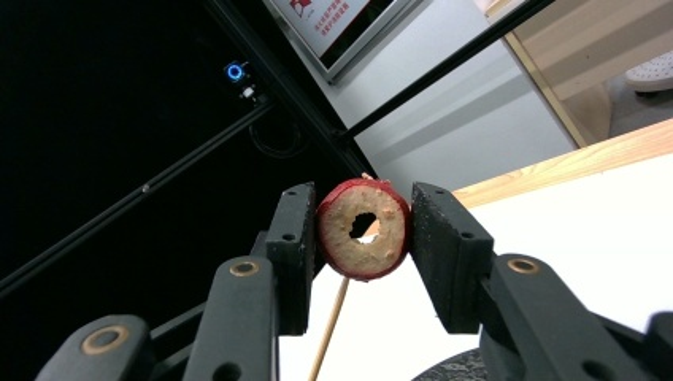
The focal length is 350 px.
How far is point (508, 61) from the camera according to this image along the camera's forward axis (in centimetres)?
132.2

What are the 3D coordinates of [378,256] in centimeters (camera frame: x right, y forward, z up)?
(1.2, 9.6, -1.8)

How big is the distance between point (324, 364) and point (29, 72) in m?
1.34

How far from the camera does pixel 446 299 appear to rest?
0.08m

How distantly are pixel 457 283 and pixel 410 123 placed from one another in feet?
5.55

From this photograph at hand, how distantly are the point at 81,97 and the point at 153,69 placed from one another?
0.904 ft

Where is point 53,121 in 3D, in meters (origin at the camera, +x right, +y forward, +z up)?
(-0.913, 1.107, 0.223)

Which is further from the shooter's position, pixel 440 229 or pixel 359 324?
pixel 359 324

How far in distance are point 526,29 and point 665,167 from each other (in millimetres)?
1265

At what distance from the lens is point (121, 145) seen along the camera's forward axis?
1205mm

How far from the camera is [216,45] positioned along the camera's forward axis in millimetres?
1526

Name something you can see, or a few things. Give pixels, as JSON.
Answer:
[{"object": "fruit slice", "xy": [364, 229]}]

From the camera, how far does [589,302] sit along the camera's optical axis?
211 millimetres

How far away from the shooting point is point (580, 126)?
1375 mm

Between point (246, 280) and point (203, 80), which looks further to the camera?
point (203, 80)

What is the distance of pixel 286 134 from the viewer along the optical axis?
1.64m

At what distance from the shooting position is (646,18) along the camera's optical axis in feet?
3.60
